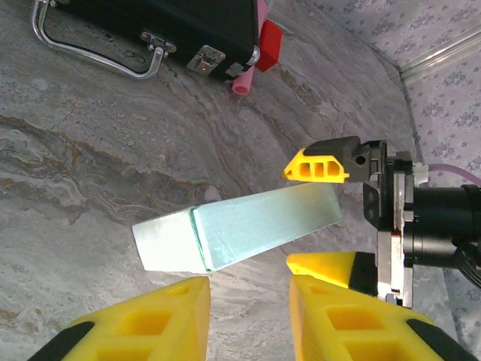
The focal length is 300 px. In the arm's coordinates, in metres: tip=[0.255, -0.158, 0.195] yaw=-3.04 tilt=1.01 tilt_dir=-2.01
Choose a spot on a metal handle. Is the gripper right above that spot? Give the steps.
Metal handle: pixel (92, 56)
Spot straight below the gripper: (100, 292)
Offset right in the picture ≈ -0.044 m
Offset up in the picture ≈ 0.194 m
Picture right, in the arm's axes = (cos(yaw), sin(yaw)) = (cos(-3.04), sin(-3.04)) = (-0.995, -0.101)
Picture up, in the arm's axes = (-sin(yaw), cos(yaw)) = (0.101, -0.995)
Move = offset right · picture right + offset up · picture up = -0.044 · (-0.995, -0.101) + 0.194 · (0.101, -0.995) = (0.063, -0.189) m
New position = tip + move = (0.255, -0.158) + (0.063, -0.189) = (0.318, -0.347) m
Distance to move = √(0.063² + (-0.189)²) = 0.199 m
Lined up (within 0.02 m)? 0.199 ≥ 0.02, so no
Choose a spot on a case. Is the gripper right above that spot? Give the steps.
Case: pixel (211, 35)
Spot straight below the gripper: (100, 292)
Offset right in the picture ≈ 0.046 m
Offset up in the picture ≈ 0.234 m
Picture right, in the arm's axes = (cos(yaw), sin(yaw)) = (cos(-3.04), sin(-3.04)) = (-0.995, -0.101)
Picture up, in the arm's axes = (-sin(yaw), cos(yaw)) = (0.101, -0.995)
Move = offset right · picture right + offset up · picture up = 0.046 · (-0.995, -0.101) + 0.234 · (0.101, -0.995) = (-0.022, -0.237) m
New position = tip + move = (0.255, -0.158) + (-0.022, -0.237) = (0.233, -0.395) m
Distance to move = √((-0.022)² + (-0.237)²) = 0.238 m
Lined up (within 0.02 m)? 0.238 ≥ 0.02, so no
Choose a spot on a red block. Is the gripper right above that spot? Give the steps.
Red block: pixel (271, 34)
Spot straight below the gripper: (100, 292)
Offset right in the picture ≈ 0.156 m
Offset up in the picture ≈ 0.333 m
Picture right, in the arm's axes = (cos(yaw), sin(yaw)) = (cos(-3.04), sin(-3.04)) = (-0.995, -0.101)
Picture up, in the arm's axes = (-sin(yaw), cos(yaw)) = (0.101, -0.995)
Move = offset right · picture right + offset up · picture up = 0.156 · (-0.995, -0.101) + 0.333 · (0.101, -0.995) = (-0.122, -0.347) m
New position = tip + move = (0.255, -0.158) + (-0.122, -0.347) = (0.133, -0.505) m
Distance to move = √((-0.122)² + (-0.347)²) = 0.368 m
Lined up (within 0.02 m)? 0.368 ≥ 0.02, so no
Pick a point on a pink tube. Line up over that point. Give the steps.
Pink tube: pixel (241, 86)
Spot straight below the gripper: (100, 292)
Offset right in the picture ≈ 0.117 m
Offset up in the picture ≈ 0.235 m
Picture right, in the arm's axes = (cos(yaw), sin(yaw)) = (cos(-3.04), sin(-3.04)) = (-0.995, -0.101)
Picture up, in the arm's axes = (-sin(yaw), cos(yaw)) = (0.101, -0.995)
Move = offset right · picture right + offset up · picture up = 0.117 · (-0.995, -0.101) + 0.235 · (0.101, -0.995) = (-0.093, -0.246) m
New position = tip + move = (0.255, -0.158) + (-0.093, -0.246) = (0.162, -0.404) m
Distance to move = √((-0.093)² + (-0.246)²) = 0.263 m
Lined up already (within 0.02 m)? 0.263 ≥ 0.02, so no
